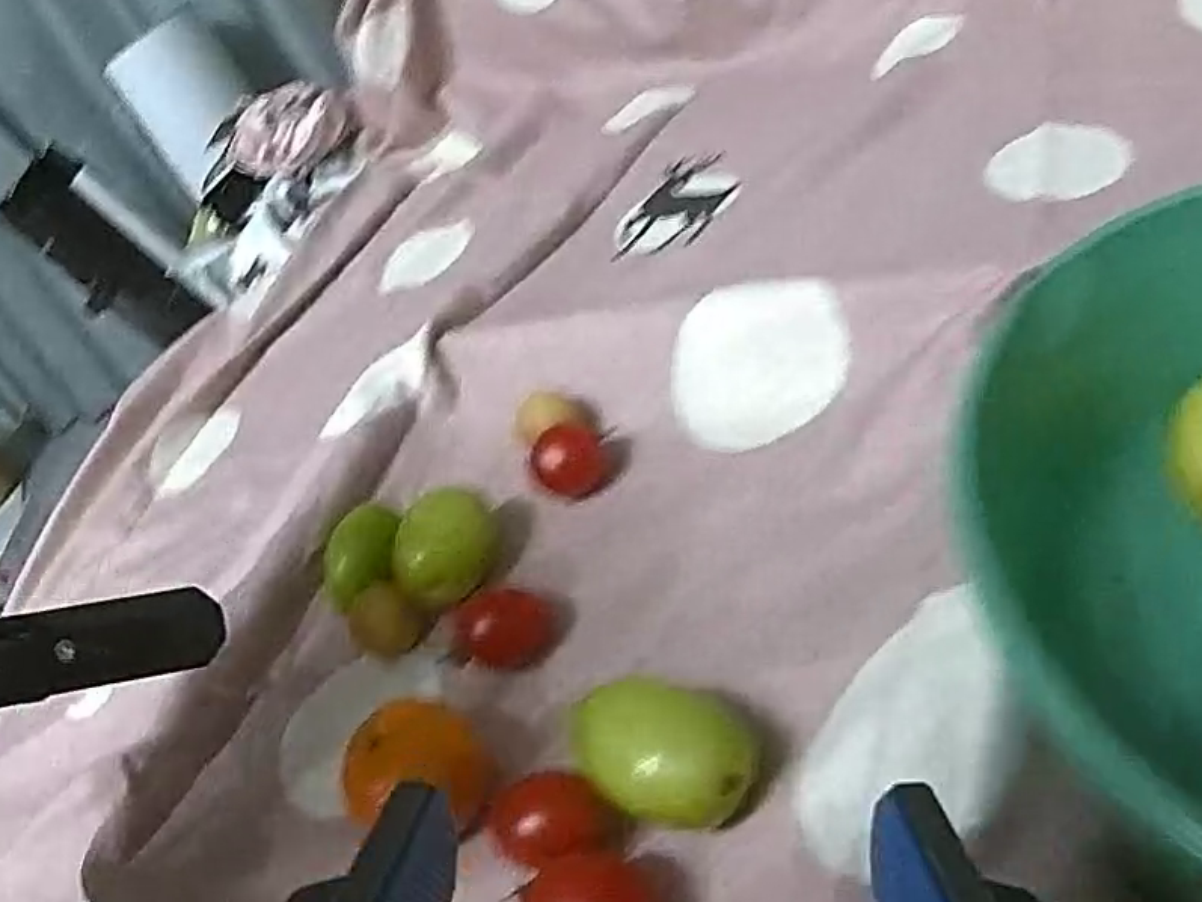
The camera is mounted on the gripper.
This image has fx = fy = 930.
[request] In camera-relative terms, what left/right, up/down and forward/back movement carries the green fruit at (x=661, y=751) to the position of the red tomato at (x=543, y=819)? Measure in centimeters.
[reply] Left by 3.0 cm / down by 2.0 cm / forward by 0.8 cm.
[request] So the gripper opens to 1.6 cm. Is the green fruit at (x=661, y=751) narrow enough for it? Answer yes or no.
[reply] No.
